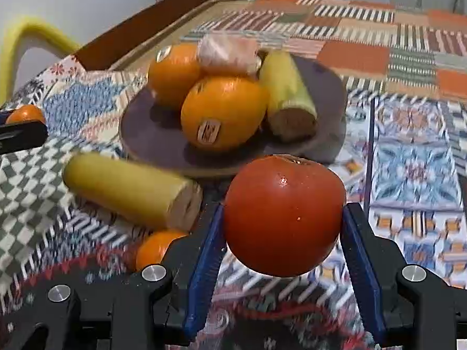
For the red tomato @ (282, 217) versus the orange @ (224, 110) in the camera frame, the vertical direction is down.
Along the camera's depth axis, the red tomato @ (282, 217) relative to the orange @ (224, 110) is closer.
